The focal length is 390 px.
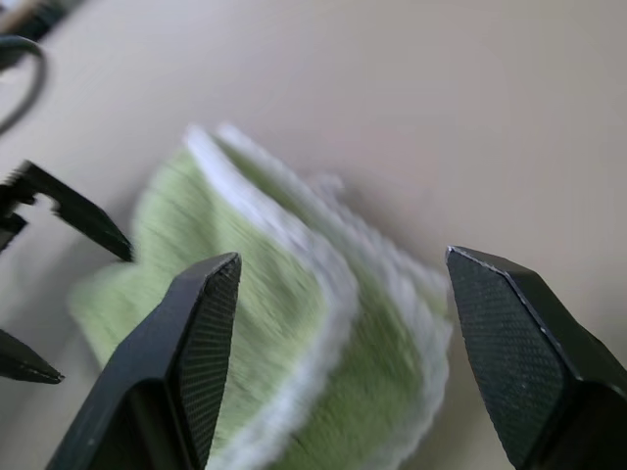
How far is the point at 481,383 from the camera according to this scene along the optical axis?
8.3 cm

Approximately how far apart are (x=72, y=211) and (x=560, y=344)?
22.2cm

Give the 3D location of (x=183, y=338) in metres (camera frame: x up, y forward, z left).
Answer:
(-0.017, 0.063, 0.020)

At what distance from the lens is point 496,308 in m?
0.077

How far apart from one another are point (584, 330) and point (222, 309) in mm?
68

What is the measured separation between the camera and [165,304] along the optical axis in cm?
7.1

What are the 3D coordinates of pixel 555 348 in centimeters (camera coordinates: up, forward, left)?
(-1.8, 6.1, -3.9)

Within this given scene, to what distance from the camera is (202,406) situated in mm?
69

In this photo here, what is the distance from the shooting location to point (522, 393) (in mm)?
68

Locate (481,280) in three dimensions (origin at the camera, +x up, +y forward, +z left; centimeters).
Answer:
(-1.0, 8.4, -3.8)

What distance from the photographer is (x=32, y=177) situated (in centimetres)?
20.4

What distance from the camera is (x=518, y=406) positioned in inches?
2.70

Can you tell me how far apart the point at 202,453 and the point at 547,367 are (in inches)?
2.39

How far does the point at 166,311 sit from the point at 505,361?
6.4 centimetres

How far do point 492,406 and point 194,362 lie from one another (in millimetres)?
60

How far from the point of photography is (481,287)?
0.275 feet

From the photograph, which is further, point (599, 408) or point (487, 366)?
point (487, 366)

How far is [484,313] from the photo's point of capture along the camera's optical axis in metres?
0.082

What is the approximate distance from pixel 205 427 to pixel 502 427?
57mm
